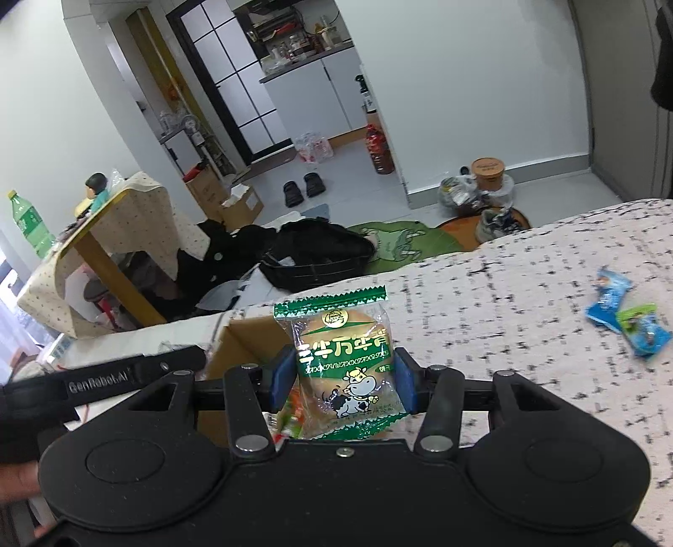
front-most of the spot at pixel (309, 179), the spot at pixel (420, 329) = spot at pixel (420, 329)
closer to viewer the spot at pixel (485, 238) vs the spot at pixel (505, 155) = spot at pixel (485, 238)
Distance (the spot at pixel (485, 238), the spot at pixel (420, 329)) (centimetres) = 76.8
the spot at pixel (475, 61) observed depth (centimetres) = 90.1
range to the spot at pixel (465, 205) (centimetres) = 110.9
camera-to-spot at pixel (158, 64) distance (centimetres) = 211.1
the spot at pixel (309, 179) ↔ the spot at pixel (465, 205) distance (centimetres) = 101.5
